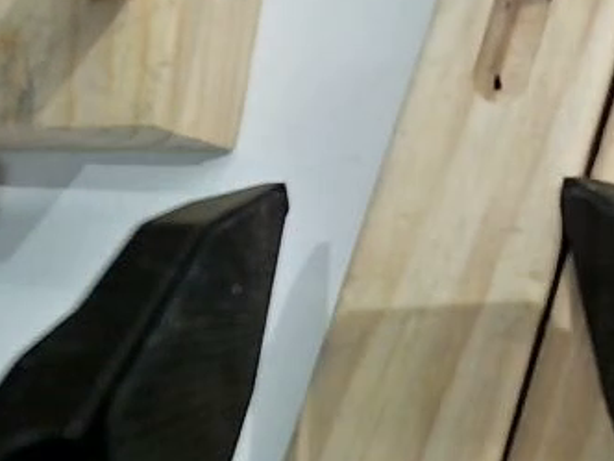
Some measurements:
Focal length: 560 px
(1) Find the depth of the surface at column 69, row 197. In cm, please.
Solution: roughly 18.3 cm
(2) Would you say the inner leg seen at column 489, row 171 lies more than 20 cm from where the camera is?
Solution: no
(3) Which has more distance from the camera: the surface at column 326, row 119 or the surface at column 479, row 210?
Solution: the surface at column 326, row 119
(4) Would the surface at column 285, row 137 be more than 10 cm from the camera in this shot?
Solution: yes
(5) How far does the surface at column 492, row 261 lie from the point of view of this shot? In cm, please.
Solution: roughly 10.1 cm
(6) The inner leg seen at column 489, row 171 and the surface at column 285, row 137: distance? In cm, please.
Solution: roughly 5.6 cm
